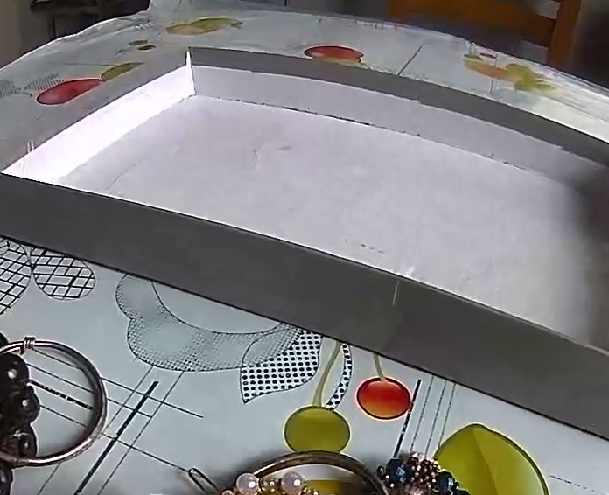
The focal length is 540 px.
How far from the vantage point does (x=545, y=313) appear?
20.6cm

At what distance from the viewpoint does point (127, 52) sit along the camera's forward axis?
47.7 centimetres

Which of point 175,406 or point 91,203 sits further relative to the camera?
point 91,203

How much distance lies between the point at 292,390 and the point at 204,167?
5.89 inches

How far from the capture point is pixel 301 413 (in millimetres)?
160

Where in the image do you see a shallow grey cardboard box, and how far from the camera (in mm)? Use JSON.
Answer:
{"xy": [183, 254], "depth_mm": 187}

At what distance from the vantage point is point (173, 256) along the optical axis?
0.622 feet

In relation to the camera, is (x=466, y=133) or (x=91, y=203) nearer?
(x=91, y=203)

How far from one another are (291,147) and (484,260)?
0.418ft

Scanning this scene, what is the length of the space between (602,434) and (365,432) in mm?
85

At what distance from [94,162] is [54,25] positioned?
2.641 metres

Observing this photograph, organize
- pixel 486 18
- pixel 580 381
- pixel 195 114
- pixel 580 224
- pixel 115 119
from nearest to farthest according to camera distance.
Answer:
pixel 580 381, pixel 580 224, pixel 115 119, pixel 195 114, pixel 486 18

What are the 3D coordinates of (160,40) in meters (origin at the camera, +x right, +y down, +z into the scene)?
(-0.138, -0.217, 0.509)

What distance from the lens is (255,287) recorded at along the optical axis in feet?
0.603

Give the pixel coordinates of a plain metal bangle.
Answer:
[60,403]

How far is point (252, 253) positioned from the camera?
17.4cm

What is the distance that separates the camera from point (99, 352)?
17.3 cm

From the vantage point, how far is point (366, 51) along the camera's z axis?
1.628 ft

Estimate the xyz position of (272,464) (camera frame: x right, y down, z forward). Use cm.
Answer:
(-0.9, 6.1, 14.3)
